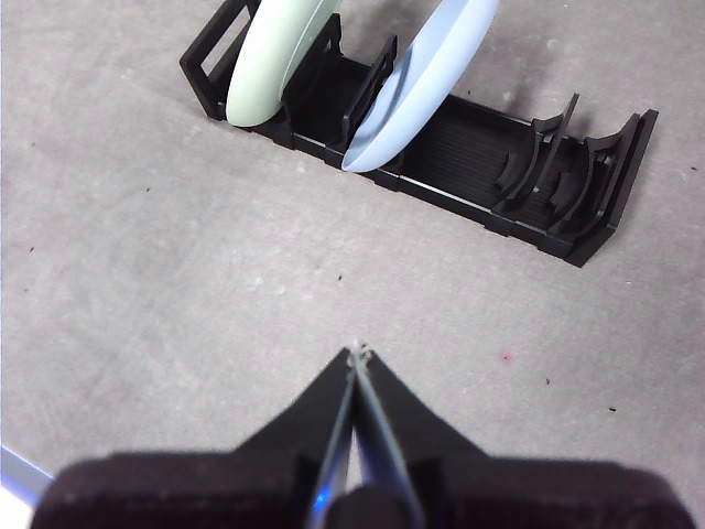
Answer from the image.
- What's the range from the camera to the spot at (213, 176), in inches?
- 19.6in.
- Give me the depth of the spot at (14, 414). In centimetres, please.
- 42.5cm.
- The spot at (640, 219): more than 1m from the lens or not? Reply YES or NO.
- NO.
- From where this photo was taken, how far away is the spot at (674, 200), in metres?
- 0.459m.
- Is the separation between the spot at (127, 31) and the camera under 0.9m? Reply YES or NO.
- YES.
